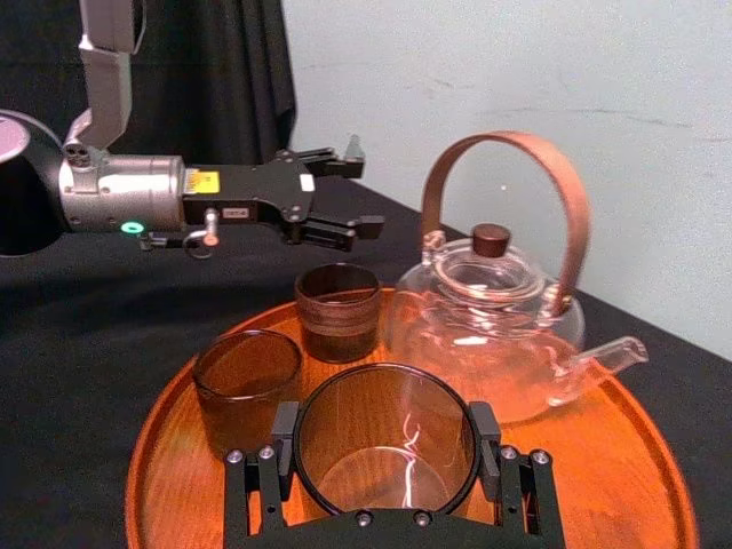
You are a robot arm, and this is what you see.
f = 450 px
(1) Find a black curtain and give the pixel.
Solution: (246, 79)
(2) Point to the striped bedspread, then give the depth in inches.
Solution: No striped bedspread in this image.
